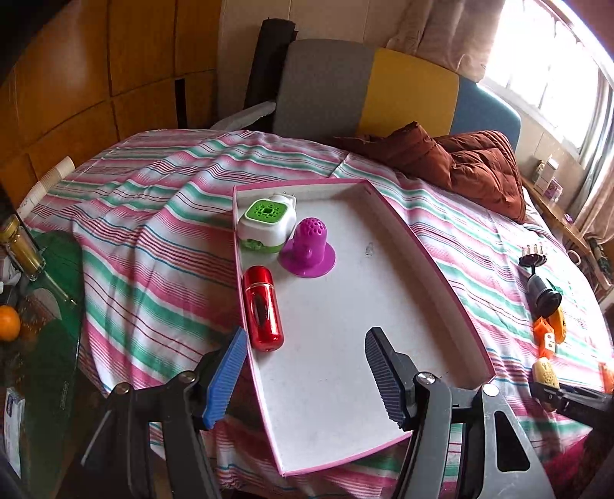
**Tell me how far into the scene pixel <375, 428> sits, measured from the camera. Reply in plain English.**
The depth of pixel <375, 428> is 13.9 cm.

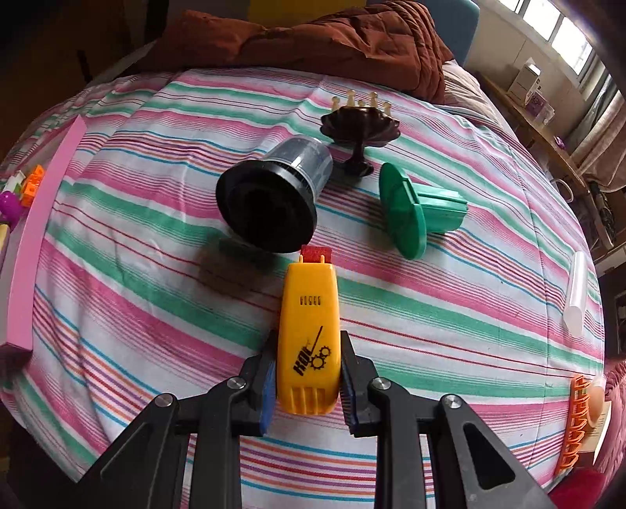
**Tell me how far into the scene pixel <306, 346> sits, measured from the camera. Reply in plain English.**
The depth of pixel <306, 346> is 9.3 cm.

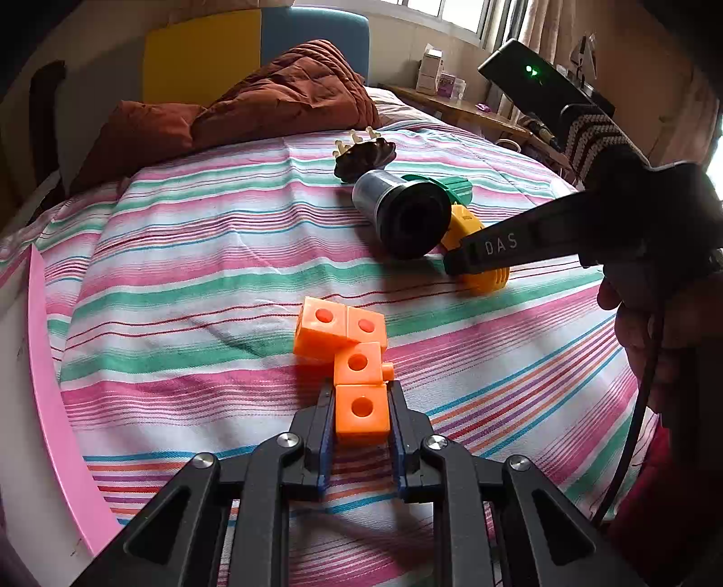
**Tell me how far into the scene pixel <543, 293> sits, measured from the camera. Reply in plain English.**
The depth of pixel <543, 293> is 19.2 cm.

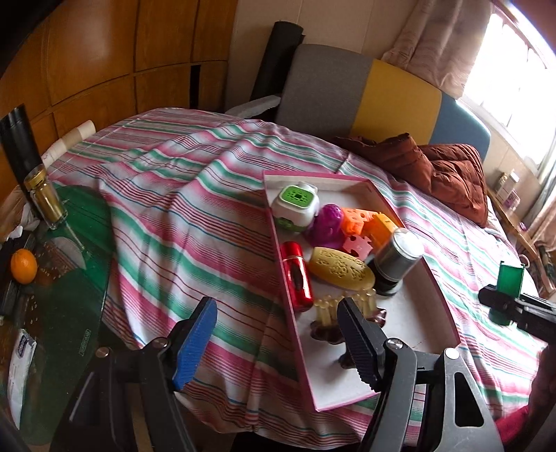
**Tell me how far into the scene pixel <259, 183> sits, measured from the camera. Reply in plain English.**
The depth of pixel <259, 183> is 32.4 cm.

